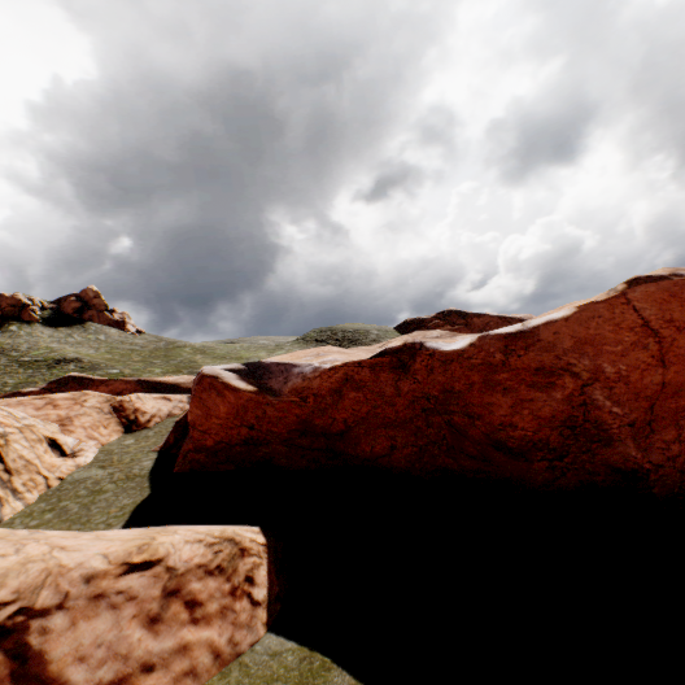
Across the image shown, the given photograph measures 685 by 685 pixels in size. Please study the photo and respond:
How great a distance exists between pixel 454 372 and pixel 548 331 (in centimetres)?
373

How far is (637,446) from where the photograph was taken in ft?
48.2

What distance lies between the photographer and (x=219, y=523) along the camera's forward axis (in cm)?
1708

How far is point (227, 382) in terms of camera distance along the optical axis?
20.4 metres

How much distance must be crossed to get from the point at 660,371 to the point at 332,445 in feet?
45.5

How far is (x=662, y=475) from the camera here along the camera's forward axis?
15.1 m

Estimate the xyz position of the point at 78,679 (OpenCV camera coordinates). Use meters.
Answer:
(-5.73, 7.37, 9.32)

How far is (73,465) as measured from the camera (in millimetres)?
24168

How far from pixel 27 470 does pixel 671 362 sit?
28.9m

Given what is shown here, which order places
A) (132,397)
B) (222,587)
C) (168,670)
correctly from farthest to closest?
(132,397), (222,587), (168,670)

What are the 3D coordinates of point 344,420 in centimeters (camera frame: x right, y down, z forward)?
(13, 361, 1886)

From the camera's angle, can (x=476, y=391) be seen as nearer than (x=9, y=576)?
No

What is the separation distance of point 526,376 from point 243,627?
1197 cm

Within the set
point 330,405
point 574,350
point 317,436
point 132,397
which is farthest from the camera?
point 132,397

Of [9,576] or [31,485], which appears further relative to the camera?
[31,485]

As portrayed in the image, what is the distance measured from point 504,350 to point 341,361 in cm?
762

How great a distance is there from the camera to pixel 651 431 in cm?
1480

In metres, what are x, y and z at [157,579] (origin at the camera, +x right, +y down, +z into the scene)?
(-4.92, 6.37, 11.36)

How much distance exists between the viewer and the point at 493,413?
15.9 metres

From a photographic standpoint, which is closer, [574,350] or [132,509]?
[574,350]

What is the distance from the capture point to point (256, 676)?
32.9 feet

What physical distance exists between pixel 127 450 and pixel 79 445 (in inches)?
118

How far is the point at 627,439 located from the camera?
14585mm
